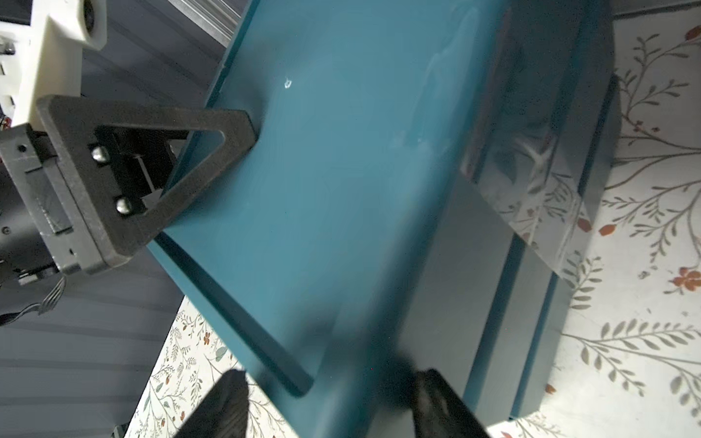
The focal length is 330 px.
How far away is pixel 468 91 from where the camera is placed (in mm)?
94

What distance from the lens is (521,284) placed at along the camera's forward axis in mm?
154

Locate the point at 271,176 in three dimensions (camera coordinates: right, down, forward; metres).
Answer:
(-0.035, -0.018, 0.140)

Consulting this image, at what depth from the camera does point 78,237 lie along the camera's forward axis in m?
0.124

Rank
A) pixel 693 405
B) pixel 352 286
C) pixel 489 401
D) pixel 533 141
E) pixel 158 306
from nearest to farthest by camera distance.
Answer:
pixel 352 286, pixel 533 141, pixel 489 401, pixel 693 405, pixel 158 306

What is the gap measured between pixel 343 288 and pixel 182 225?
0.119 m

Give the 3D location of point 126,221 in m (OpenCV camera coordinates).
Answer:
(-0.091, 0.001, 0.129)

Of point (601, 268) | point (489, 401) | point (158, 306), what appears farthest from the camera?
point (158, 306)

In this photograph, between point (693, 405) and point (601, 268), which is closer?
point (693, 405)

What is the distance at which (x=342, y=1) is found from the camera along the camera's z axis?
0.489ft

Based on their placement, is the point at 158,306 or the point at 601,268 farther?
the point at 158,306

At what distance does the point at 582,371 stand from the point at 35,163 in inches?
12.83

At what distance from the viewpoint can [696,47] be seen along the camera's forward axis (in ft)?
0.803

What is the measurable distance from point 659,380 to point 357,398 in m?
0.228

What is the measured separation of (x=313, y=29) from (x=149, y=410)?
64.8 cm

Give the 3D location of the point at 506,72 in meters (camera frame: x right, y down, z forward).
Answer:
(0.050, -0.044, 0.105)

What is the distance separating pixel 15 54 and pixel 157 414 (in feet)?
1.840

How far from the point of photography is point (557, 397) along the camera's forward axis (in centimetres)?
23.9

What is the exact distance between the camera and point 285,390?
93mm

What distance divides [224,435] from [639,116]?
1.069 feet

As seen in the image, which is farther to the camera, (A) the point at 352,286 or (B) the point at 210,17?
(B) the point at 210,17

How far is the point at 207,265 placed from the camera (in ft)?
0.487

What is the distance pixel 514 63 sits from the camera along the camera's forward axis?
0.108 meters
